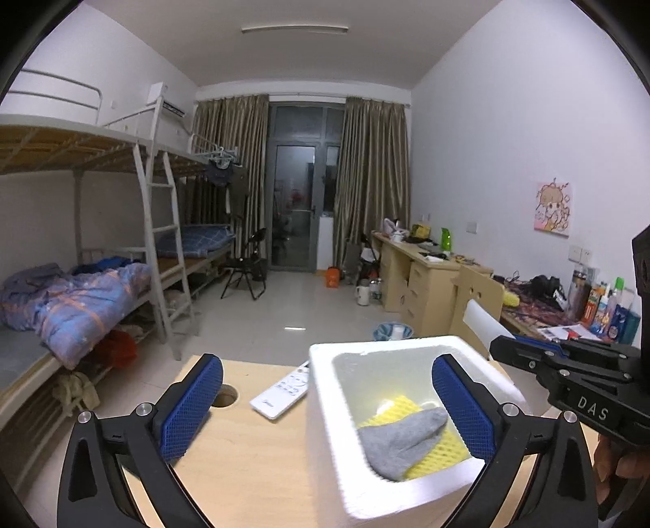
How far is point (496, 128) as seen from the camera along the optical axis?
1.255 meters

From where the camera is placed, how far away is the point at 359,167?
3069 millimetres

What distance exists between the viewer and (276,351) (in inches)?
66.72

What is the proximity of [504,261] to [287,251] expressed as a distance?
2.812 m

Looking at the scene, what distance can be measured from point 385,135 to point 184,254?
2.952 metres

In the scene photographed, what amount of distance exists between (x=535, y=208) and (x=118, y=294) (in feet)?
7.473

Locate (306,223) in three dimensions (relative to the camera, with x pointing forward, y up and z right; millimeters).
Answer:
(3437, 821, -276)

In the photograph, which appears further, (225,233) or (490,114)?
(225,233)

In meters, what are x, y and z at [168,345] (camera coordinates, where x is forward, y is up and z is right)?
(1.520, -0.454, -1.151)

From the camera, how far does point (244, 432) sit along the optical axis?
0.900 ft

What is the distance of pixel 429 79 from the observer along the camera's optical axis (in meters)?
2.144

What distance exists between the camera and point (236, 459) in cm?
22.9

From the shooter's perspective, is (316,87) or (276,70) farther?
(316,87)

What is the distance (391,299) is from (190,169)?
254.8 cm

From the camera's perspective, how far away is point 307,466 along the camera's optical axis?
0.235 m

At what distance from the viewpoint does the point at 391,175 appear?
10.172 feet

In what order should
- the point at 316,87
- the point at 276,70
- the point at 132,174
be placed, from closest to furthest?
the point at 132,174 → the point at 276,70 → the point at 316,87

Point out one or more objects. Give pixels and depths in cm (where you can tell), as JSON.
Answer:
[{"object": "white foam box", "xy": [325, 426], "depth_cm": 13.9}, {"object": "yellow foam net", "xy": [438, 456]}, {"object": "wooden table", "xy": [252, 467], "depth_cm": 22.4}, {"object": "white remote", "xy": [280, 392], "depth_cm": 33.9}, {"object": "sheet", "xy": [483, 320], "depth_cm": 15.6}, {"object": "grey sock", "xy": [400, 440], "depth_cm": 19.3}]
